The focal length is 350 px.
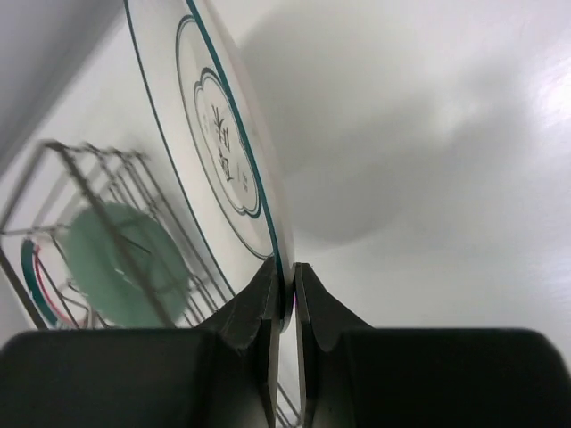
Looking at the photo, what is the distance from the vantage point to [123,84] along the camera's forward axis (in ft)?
1.374

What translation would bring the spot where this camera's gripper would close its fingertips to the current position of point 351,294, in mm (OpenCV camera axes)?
(59, 51, 185)

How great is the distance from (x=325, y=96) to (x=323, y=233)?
0.122 m

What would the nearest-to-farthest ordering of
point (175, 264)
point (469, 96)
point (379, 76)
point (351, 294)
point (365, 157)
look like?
point (469, 96)
point (379, 76)
point (365, 157)
point (351, 294)
point (175, 264)

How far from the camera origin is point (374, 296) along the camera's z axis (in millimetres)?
321

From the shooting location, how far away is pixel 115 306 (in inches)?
12.36

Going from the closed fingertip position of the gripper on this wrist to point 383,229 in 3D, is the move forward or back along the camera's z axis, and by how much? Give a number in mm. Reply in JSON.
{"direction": "forward", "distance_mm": 152}

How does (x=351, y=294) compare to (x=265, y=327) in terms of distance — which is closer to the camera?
(x=265, y=327)

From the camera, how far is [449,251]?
0.279m

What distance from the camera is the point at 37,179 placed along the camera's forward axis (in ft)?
1.899

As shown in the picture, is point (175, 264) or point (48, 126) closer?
point (175, 264)

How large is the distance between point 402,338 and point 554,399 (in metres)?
0.013

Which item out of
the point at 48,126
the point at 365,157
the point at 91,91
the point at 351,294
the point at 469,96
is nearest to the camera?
the point at 469,96

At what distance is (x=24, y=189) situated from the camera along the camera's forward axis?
61.1 centimetres

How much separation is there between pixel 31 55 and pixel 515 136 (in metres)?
0.572

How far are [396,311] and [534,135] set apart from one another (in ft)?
0.576

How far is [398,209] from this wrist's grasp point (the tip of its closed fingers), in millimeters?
171

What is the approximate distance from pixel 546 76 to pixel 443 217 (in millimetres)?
113

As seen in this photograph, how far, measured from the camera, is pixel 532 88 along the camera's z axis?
227mm

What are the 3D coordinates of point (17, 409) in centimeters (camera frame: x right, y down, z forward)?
(-2.3, 1.6, 3.0)

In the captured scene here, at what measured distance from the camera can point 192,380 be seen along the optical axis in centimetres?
3.6

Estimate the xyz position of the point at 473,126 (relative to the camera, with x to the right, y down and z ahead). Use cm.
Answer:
(13.0, -6.6, 24.9)

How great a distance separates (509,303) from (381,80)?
0.652 ft

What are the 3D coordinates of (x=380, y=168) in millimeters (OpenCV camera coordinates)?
(73, -41, 289)

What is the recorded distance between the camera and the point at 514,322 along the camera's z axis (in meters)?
0.269

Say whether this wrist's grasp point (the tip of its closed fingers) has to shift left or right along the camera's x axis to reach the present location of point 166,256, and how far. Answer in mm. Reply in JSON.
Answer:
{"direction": "left", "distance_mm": 132}

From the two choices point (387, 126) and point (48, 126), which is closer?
point (387, 126)
